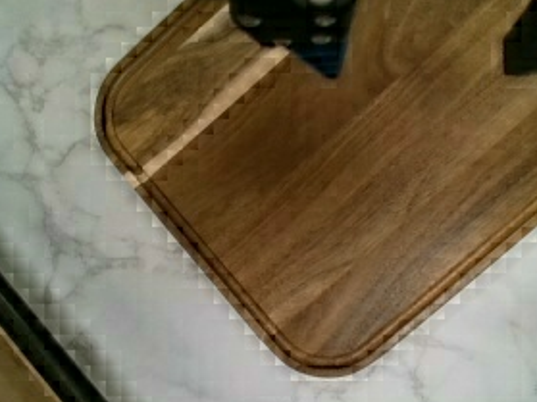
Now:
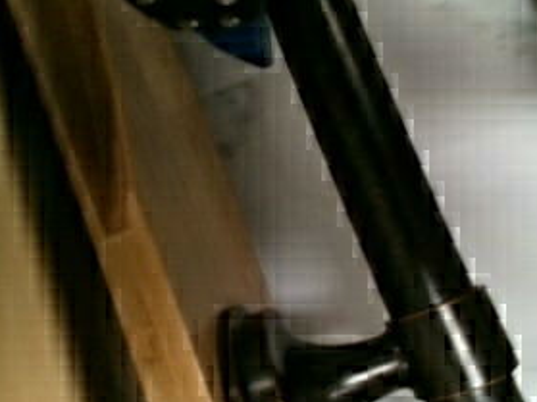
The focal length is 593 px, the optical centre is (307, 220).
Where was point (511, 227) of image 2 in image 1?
[222, 356]
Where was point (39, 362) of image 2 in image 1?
out of view
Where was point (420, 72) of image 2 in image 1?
[158, 300]
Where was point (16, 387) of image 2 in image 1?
out of view
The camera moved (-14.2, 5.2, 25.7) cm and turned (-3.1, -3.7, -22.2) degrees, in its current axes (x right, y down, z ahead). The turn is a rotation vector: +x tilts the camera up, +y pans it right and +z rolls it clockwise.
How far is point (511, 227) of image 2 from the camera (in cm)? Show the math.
Match in image 1: (222, 356)
Lens distortion: small
Corrected for the turn = (222, 356) rotated by (3.1, 3.7, 22.2) degrees = (222, 288)
Disparity in x = 222 - 511 = -289 px
Pixels from centre = 222 - 307 = -85 px
Depth = (focal length * move right - pixels from centre * move ahead) / disparity = (593 * (-14.2) - (-85) * 25.7) / (-289) = (-8420.6 - (-2184.5)) / (-289) = -6236.1 / (-289) = 21.6 cm
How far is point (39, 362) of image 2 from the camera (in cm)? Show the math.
Match in image 1: out of view, so can't triangulate
Depth: about 9.9 cm
